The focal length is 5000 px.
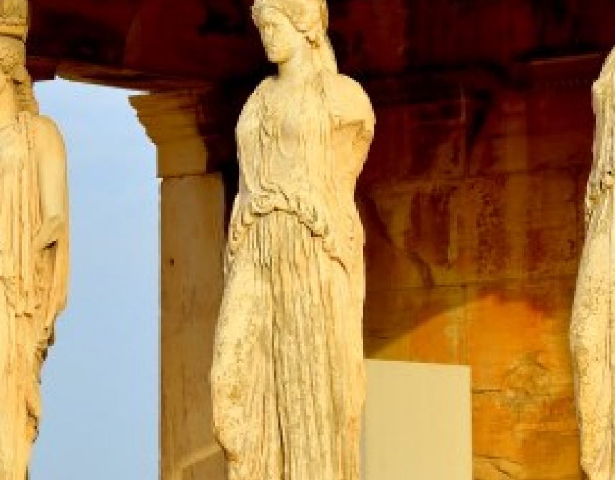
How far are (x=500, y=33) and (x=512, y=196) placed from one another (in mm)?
738

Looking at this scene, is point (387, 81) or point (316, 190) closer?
point (316, 190)

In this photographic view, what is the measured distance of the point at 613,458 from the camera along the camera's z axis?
17.9 meters

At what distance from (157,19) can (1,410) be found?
3.35m

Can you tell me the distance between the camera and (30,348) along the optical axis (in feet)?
64.5

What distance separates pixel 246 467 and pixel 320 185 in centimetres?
109

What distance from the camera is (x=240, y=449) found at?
61.4 ft

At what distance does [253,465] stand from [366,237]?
3592 mm

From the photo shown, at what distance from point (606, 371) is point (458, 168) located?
4.07 meters

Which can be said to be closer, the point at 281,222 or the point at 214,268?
the point at 281,222

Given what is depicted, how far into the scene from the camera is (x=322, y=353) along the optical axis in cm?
1860

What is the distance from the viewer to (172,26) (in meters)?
22.5

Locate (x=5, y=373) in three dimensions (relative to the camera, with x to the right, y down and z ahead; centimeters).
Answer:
(-118, 52, 1952)

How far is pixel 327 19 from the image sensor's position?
20661 millimetres

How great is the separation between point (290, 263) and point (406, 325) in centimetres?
337

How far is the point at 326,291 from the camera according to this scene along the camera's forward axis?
734 inches

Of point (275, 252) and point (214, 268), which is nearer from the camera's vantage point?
point (275, 252)

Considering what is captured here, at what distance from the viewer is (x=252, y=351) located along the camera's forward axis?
1874cm

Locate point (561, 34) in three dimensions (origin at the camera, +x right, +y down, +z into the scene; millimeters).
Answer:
(1099, -889, 21655)

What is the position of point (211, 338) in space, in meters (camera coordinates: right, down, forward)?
(-0.43, 0.44, 22.59)

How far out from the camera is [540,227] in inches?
848
